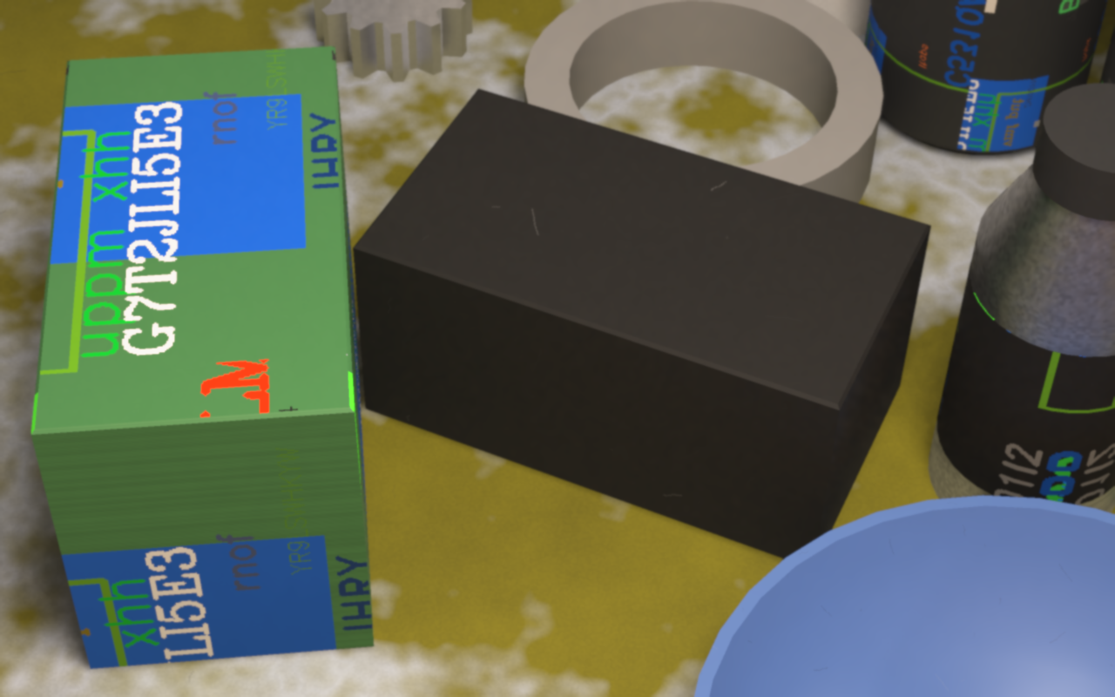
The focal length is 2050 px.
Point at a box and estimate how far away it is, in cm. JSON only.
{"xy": [204, 361], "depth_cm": 42.0}
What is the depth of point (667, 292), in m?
0.47
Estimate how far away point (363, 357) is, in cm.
50.6
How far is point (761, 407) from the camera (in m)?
0.46
